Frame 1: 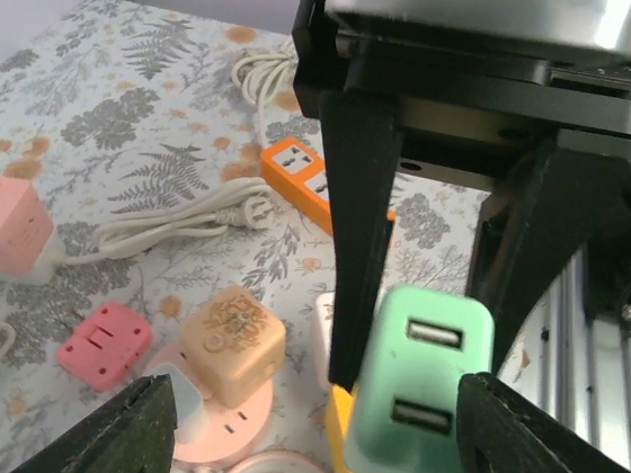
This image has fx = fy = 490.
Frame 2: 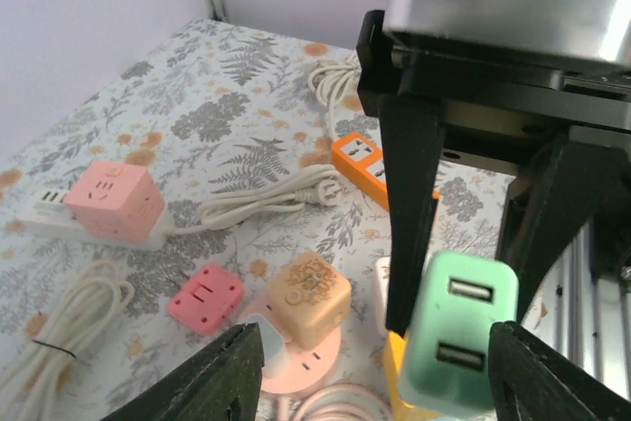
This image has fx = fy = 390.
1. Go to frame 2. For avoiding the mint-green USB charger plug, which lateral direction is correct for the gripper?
left
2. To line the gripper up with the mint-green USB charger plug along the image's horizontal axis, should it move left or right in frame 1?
right
